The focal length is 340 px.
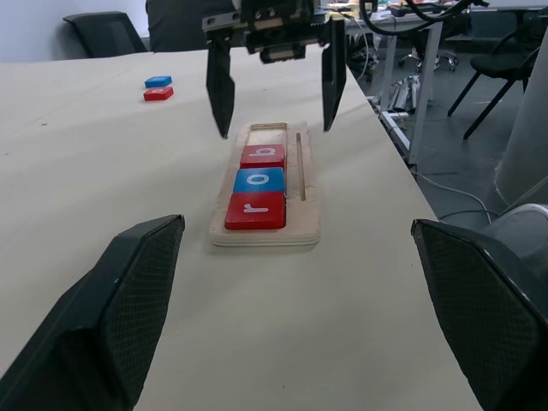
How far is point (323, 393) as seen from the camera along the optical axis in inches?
4.12

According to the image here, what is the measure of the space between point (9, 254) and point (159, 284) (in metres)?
0.156

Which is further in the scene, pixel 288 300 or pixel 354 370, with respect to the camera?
pixel 288 300

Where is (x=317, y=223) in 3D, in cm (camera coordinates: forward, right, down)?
(17.4, 2.3, 0.9)

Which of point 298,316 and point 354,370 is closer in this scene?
point 354,370

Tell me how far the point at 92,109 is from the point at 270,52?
0.881 feet

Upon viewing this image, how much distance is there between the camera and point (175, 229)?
0.096 m

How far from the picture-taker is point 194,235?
0.609 feet

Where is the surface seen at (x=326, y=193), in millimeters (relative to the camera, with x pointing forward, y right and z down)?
(211, 34, -9)

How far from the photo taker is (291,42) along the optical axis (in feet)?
0.744

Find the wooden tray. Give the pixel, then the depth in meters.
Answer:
[266,237], 0.170 meters

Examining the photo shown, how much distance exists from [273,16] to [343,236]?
145mm

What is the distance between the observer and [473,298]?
72 millimetres

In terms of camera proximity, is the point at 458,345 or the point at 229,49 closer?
the point at 458,345

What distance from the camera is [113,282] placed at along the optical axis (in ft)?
0.201

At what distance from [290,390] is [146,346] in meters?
0.056

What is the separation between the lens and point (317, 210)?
0.184m

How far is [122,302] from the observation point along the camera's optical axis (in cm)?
6.1
